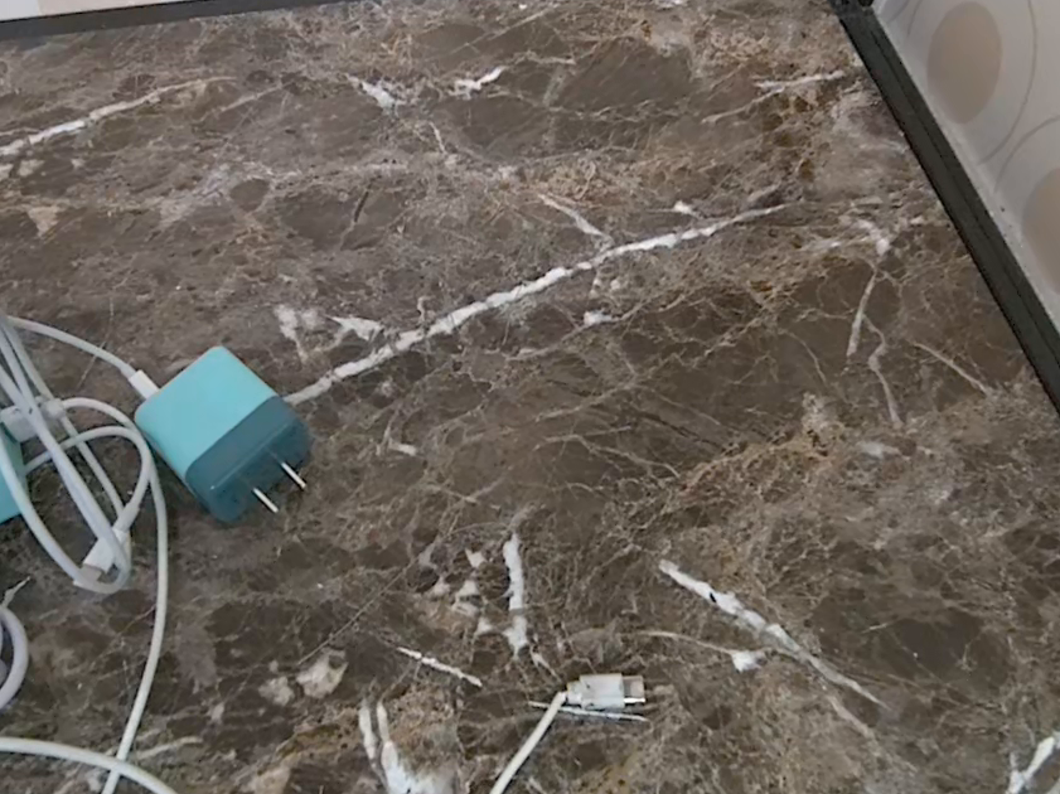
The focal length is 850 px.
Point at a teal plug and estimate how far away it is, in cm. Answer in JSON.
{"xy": [221, 424], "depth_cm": 29.3}
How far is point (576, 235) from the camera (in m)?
0.371
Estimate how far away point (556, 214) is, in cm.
37.5
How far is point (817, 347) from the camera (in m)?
0.352
